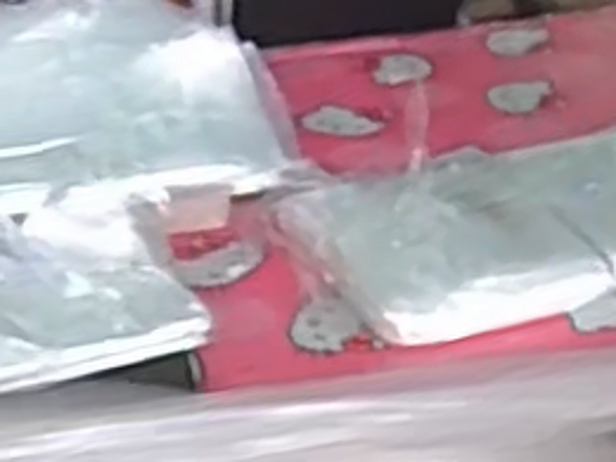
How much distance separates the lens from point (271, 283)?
106.3 cm

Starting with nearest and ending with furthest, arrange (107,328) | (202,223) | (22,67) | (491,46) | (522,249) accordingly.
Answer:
(107,328) → (522,249) → (202,223) → (22,67) → (491,46)

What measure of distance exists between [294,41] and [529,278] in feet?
2.33

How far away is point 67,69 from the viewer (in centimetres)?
127.5

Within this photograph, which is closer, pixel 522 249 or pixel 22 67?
pixel 522 249

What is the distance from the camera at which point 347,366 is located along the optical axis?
0.97 m

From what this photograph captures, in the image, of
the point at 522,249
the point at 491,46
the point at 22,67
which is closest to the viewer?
the point at 522,249

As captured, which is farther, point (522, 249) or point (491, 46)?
point (491, 46)

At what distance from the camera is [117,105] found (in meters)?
1.22

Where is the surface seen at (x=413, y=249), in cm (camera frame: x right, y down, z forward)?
(7.5, 1.4, 101.9)

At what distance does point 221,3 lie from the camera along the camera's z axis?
1509mm

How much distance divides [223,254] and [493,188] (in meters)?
0.22

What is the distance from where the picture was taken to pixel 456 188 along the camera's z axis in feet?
3.79

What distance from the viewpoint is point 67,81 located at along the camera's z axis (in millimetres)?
1257

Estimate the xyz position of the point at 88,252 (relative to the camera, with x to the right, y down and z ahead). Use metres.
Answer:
(-0.154, 0.015, 1.003)

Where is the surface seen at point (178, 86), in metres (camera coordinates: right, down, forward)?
(-0.110, -0.123, 1.226)

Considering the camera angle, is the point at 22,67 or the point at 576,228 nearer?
the point at 576,228

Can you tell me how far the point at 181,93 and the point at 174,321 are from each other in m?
0.34

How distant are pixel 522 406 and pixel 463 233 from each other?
74.4cm

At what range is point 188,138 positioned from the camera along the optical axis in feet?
3.79

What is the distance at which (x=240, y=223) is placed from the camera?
3.716ft

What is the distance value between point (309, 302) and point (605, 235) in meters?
0.22

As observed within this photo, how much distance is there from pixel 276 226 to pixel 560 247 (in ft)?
0.72
